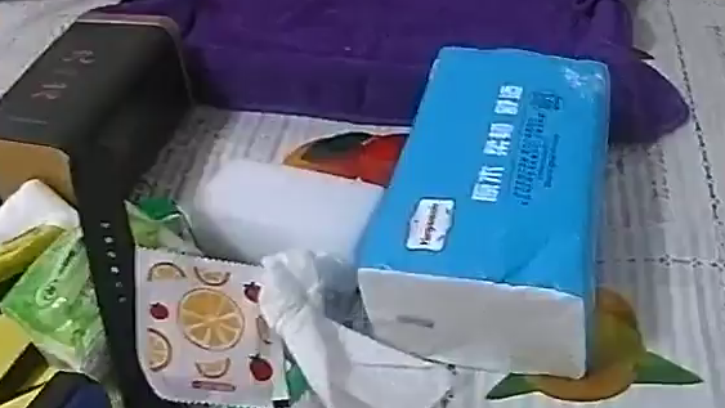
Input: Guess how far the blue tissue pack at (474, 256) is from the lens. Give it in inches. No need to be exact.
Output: That's 12 inches.
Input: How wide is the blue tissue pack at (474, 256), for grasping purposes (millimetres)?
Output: Close to 87 millimetres.
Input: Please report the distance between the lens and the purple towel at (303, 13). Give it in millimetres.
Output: The purple towel at (303, 13) sits about 546 millimetres away.
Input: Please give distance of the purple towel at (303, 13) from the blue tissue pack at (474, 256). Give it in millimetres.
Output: 306 millimetres
